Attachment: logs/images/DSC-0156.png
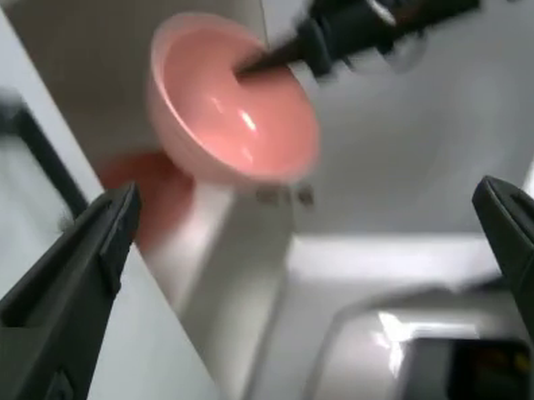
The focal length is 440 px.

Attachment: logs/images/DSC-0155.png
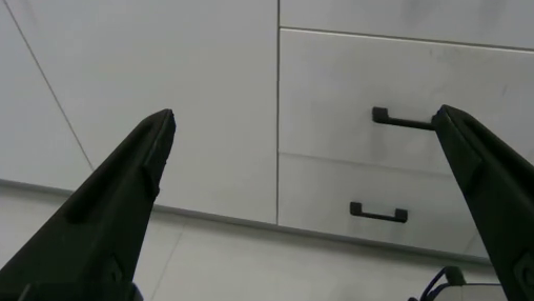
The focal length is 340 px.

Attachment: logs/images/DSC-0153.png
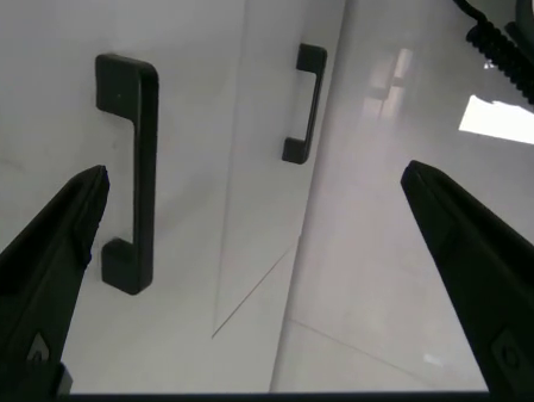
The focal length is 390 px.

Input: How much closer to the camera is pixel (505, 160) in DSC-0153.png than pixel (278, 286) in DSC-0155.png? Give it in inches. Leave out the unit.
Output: 9.6
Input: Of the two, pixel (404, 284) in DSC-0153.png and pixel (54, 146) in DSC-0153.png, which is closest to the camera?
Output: pixel (54, 146) in DSC-0153.png
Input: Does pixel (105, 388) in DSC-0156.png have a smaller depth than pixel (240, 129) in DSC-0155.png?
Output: yes
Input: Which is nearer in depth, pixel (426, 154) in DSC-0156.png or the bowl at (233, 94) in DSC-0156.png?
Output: bowl at (233, 94) in DSC-0156.png
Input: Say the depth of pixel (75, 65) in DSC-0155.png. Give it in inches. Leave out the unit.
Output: 20.6
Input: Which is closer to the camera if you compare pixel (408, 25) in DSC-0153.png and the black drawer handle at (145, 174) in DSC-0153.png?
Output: black drawer handle at (145, 174) in DSC-0153.png
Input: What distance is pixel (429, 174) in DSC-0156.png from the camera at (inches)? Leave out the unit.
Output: 28.0
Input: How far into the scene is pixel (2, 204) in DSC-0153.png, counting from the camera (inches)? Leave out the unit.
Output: 4.7
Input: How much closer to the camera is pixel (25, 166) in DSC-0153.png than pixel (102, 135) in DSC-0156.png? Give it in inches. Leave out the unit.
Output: 22.1
